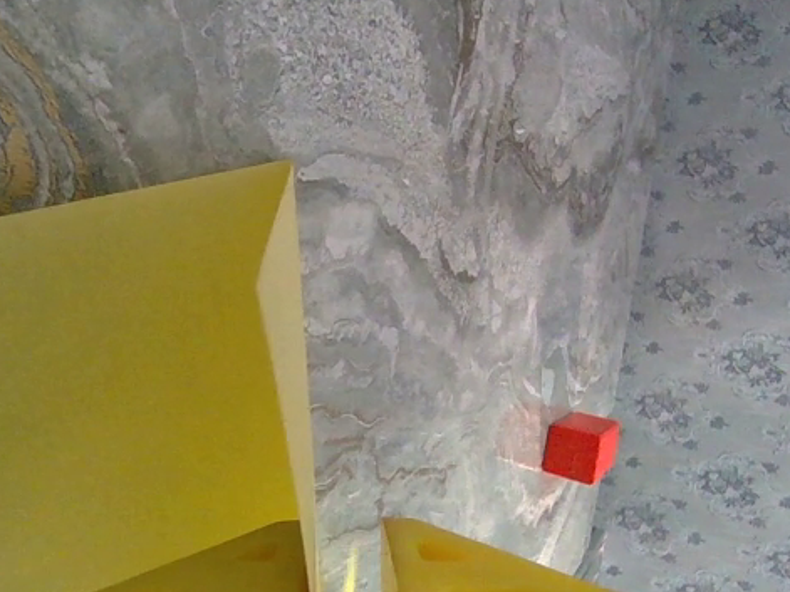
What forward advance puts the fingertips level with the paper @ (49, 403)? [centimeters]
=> ~1.3cm
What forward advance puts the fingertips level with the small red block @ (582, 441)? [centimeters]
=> ~24.2cm
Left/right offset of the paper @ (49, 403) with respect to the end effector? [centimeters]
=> left by 4.4cm
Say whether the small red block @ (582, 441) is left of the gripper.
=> no
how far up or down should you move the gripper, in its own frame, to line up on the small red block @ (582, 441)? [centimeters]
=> down by 16.2cm
